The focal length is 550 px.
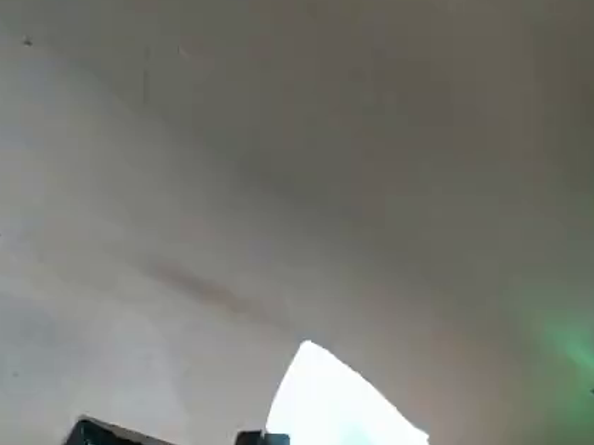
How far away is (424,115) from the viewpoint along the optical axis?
0.392 metres

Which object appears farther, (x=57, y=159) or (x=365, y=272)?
(x=365, y=272)

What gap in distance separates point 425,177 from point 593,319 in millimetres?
274

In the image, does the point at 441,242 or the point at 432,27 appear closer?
the point at 432,27

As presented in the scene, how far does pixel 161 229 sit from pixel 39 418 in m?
0.176

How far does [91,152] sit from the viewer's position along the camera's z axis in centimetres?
33.3

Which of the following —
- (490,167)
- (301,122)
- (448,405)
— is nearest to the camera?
(301,122)

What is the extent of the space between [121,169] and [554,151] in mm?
329

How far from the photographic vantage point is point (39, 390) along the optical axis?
38.7 cm

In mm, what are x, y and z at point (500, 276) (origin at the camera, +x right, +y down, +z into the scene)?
(179, 48, 480)

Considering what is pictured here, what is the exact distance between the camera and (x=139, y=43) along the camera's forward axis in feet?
1.040

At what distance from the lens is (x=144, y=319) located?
39.0 centimetres

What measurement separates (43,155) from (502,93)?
1.022 feet

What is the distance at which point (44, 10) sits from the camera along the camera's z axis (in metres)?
0.297

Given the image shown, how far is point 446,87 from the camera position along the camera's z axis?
15.29 inches

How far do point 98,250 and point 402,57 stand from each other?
23.6 centimetres

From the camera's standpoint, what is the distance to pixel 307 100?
1.185 ft

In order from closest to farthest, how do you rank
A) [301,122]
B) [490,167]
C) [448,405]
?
1. [301,122]
2. [490,167]
3. [448,405]

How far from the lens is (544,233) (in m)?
0.474

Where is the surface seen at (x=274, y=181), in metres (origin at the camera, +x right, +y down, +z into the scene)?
(-0.015, -0.027, 0.377)

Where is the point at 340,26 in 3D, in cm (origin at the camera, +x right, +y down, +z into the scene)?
(2.7, -12.0, 34.8)

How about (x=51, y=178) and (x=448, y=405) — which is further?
(x=448, y=405)

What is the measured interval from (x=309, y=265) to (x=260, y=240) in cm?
4.4
